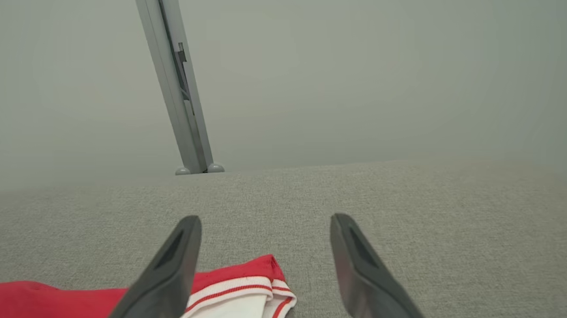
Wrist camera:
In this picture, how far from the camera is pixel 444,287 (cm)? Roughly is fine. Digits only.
23

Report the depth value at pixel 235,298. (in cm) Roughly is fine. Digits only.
20

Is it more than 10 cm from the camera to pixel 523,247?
yes

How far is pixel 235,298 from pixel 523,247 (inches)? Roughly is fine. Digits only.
9

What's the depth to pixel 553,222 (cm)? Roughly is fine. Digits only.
29

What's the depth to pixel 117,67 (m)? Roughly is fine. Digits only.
0.65

